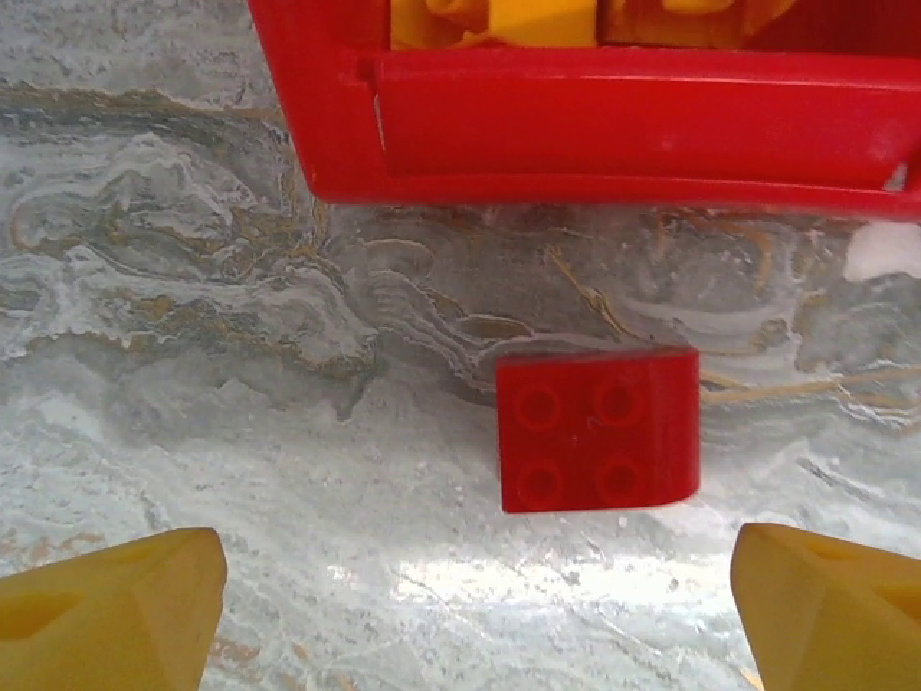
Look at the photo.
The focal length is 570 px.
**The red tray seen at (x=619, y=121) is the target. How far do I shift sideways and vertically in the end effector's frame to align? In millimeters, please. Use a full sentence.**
The alignment correction needed for the red tray seen at (x=619, y=121) in gripper coordinates is 23 mm right and 65 mm up.

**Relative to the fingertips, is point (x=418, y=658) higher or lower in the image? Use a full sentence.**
Point (x=418, y=658) is lower in the image.

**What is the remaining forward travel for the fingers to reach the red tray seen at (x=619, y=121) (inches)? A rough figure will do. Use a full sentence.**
Depth-wise, along the approach, the red tray seen at (x=619, y=121) lies in front of the fingers by 1 in.

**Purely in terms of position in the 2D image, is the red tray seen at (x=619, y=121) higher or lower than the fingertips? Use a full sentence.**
In the 2D image, the red tray seen at (x=619, y=121) appears higher than the fingertips.

